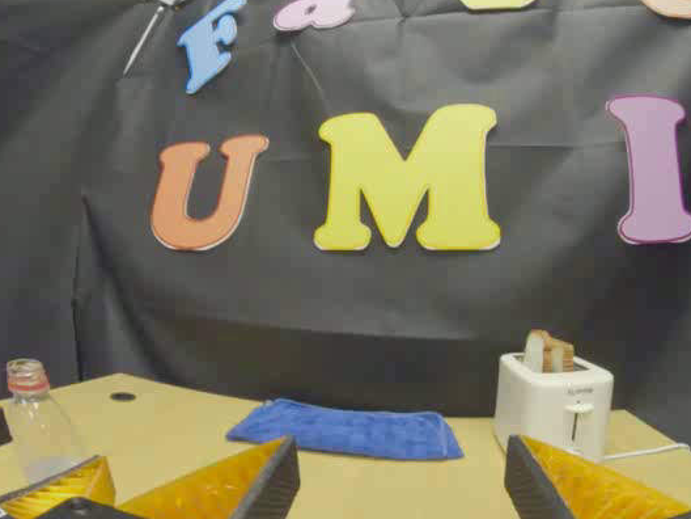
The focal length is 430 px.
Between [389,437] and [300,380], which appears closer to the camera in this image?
[389,437]

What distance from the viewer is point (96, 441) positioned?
514 mm

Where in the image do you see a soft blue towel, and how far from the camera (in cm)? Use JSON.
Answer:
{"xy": [346, 429], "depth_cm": 63.2}

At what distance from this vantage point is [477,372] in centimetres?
69.6

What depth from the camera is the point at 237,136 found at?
0.97 meters

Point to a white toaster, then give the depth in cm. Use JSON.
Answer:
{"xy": [552, 403], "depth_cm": 43.3}

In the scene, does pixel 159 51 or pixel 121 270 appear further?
pixel 159 51

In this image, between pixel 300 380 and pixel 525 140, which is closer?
pixel 525 140

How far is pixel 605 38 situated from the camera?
621mm

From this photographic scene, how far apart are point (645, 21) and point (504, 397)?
3.010 ft

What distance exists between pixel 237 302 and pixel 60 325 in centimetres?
63.5

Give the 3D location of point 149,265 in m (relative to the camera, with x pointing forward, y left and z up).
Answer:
(0.968, 0.497, -0.017)

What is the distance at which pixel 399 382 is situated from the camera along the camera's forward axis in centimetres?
74.5

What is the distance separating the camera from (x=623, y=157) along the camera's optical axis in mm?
581

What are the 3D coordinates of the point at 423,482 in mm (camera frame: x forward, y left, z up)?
(472, -91, -336)

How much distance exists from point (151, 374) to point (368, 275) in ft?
2.15

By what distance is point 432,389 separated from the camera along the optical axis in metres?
0.73

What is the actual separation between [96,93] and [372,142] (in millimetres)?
1025

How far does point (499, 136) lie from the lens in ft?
2.32
